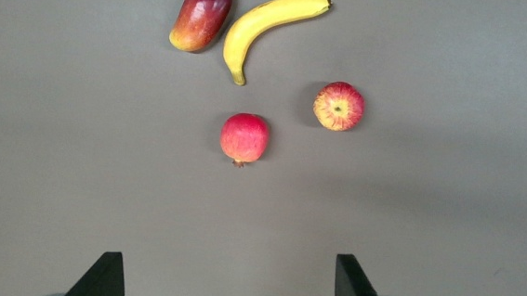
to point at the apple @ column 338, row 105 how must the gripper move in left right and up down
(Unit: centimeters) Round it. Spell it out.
right by fourteen centimetres; up by eight centimetres
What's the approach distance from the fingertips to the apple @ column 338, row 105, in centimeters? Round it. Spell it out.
thirty-seven centimetres
